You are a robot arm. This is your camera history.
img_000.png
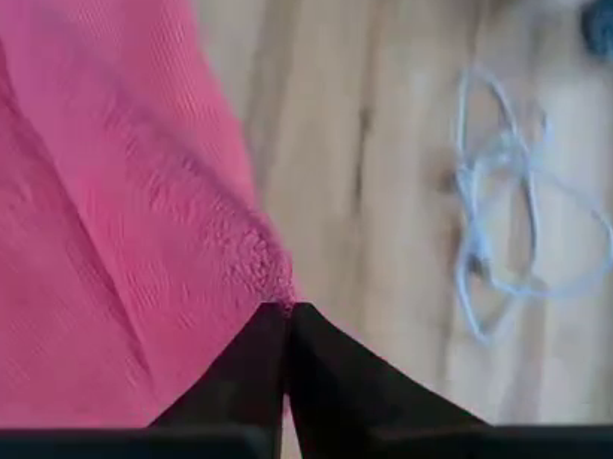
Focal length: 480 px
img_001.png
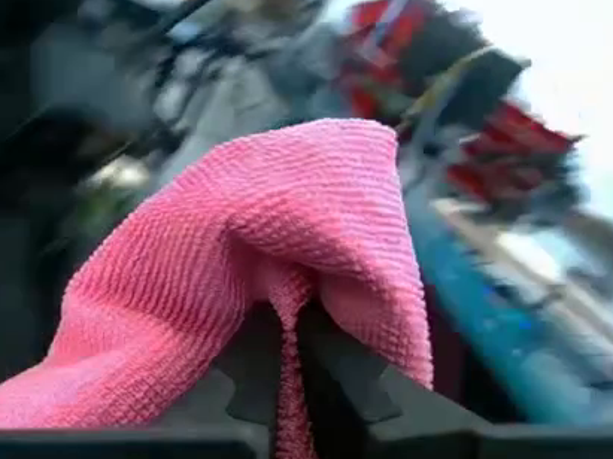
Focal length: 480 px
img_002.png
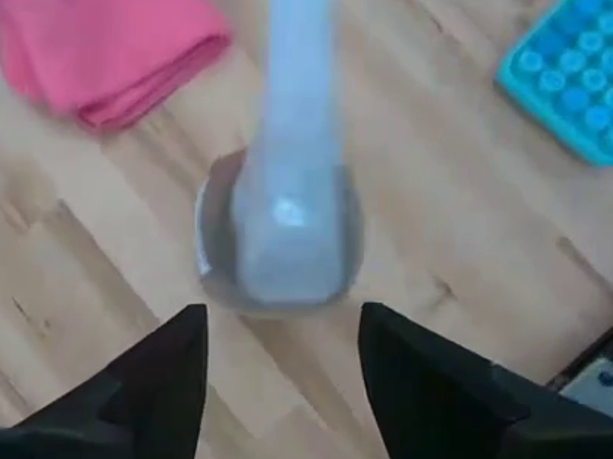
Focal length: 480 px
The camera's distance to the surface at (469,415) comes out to 68 millimeters.
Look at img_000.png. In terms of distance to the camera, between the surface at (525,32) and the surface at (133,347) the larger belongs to the surface at (525,32).
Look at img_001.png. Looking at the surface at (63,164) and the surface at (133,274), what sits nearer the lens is the surface at (133,274).
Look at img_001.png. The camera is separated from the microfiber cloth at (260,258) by 92 millimeters.
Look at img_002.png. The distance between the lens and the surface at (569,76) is 362 millimeters.
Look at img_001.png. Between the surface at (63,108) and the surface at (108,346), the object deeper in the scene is the surface at (63,108).
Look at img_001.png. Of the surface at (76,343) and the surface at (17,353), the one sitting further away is the surface at (17,353).
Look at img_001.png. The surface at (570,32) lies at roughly 2758 millimeters from the camera.
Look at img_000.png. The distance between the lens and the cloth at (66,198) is 167 millimeters.
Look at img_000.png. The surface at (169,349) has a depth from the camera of 168 millimeters.
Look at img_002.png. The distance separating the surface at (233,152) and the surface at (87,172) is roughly 111 millimeters.
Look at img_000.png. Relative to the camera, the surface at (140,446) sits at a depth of 32 millimeters.
